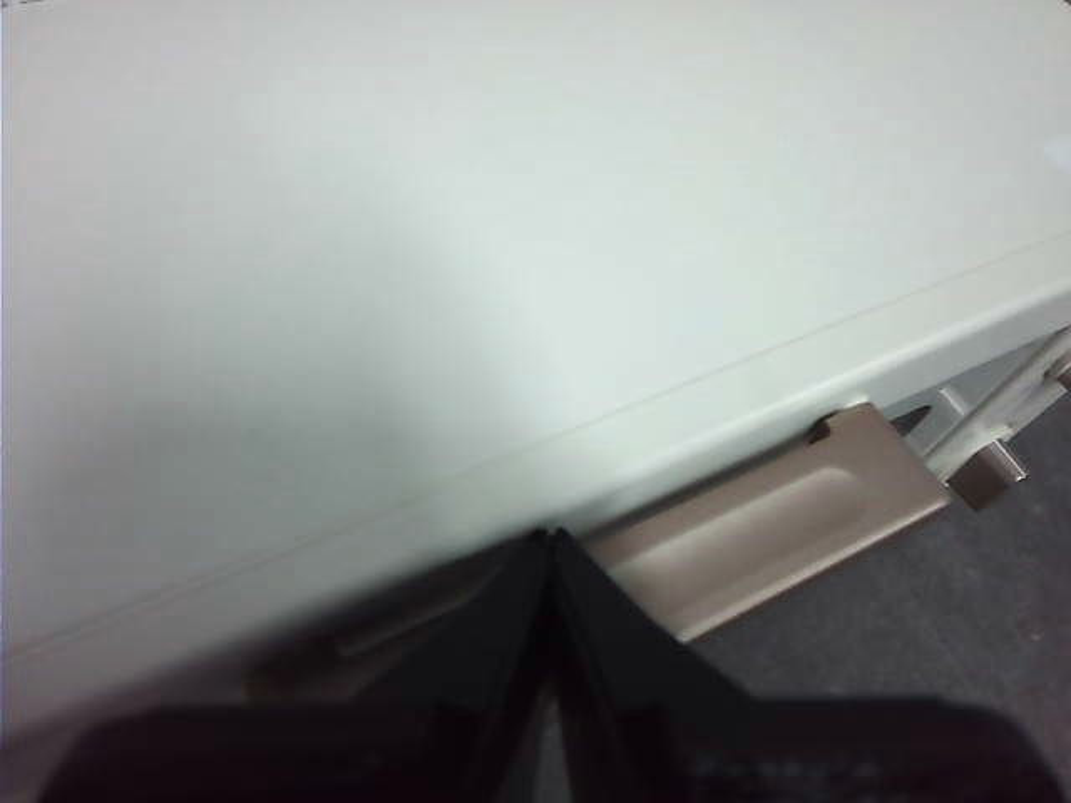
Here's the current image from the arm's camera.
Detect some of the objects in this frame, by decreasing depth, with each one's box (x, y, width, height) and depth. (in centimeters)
white metal panel: [3, 0, 1068, 723], 14.9 cm
brown metal bracket: [589, 403, 360, 238], 14.0 cm

